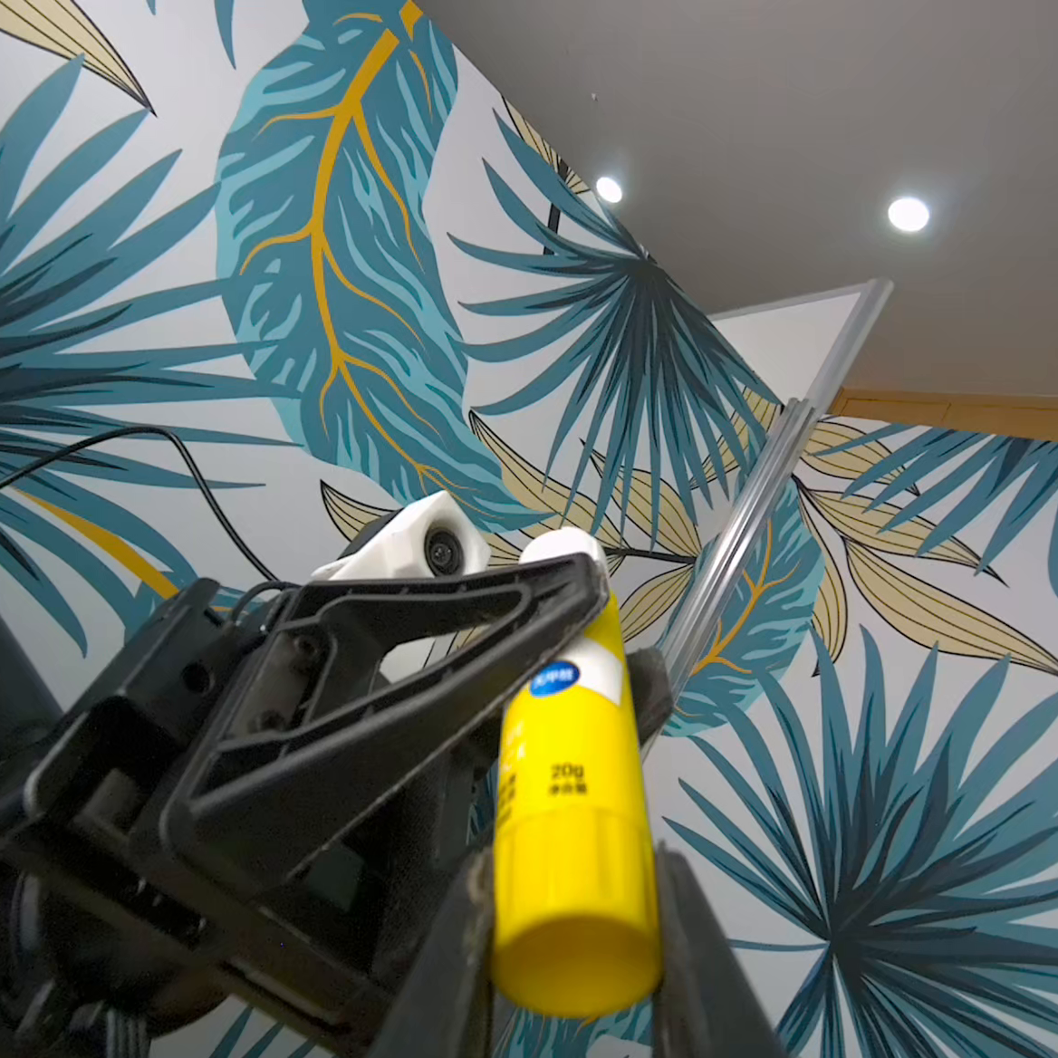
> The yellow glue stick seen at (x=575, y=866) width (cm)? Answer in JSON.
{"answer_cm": 2.2}
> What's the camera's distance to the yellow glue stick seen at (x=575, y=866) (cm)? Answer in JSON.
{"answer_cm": 8.0}
